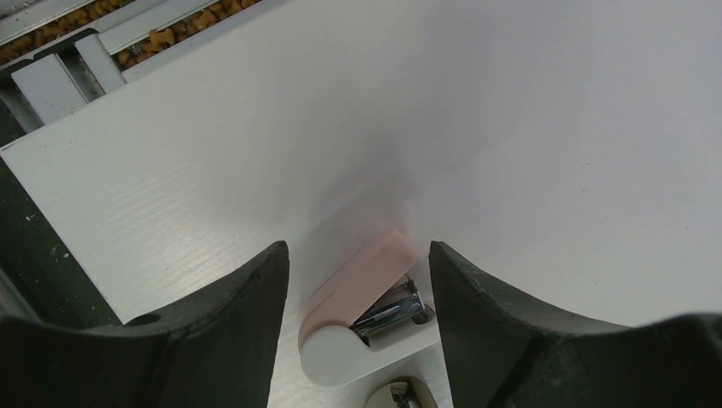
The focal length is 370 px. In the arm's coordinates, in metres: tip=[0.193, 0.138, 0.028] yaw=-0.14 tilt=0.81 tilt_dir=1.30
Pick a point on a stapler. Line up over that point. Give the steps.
Stapler: pixel (361, 285)
Where the gripper would land: (353, 241)
Gap right in the image ≈ 0.001 m
Gap up in the image ≈ -0.015 m
Image right, in the arm's axes = (cos(yaw), sin(yaw)) = (cos(-0.14), sin(-0.14)) = (0.990, -0.140)
Image up, in the arm's axes = (-sin(yaw), cos(yaw)) = (0.140, 0.990)
Move = gap right × image right + gap up × image up = 0.001 × (0.990, -0.140) + (-0.015) × (0.140, 0.990) = (-0.001, -0.015) m
New position = tip + move = (0.193, 0.138) + (-0.001, -0.015) = (0.192, 0.123) m
Distance to move = √((-0.001)² + (-0.015)²) = 0.015 m
Lined up to begin with (within 0.02 m)? 0.015 < 0.02, so yes
